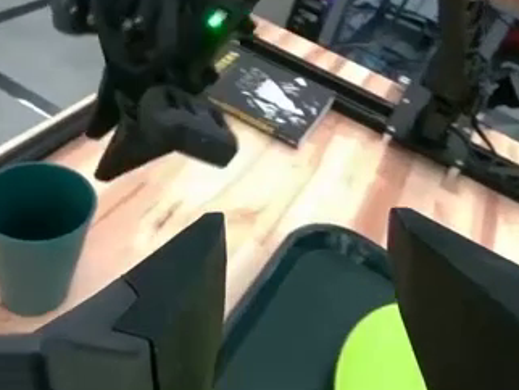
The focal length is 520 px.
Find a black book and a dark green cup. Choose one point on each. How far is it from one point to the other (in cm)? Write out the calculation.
Black book: at (261, 94), depth ≈ 75.0 cm
Dark green cup: at (36, 199), depth ≈ 41.3 cm
Offset in the image plane ≈ 21.4 cm
Depth offset = 75.0 - 41.3 = 33.7 cm
Straight-line distance = sqrt(offset in the image plane^2 + depth offset^2) = sqrt(21.4^2 + 33.7^2) = 39.9 cm
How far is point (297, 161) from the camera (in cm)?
67.8
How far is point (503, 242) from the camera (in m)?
0.669
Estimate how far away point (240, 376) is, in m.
0.425
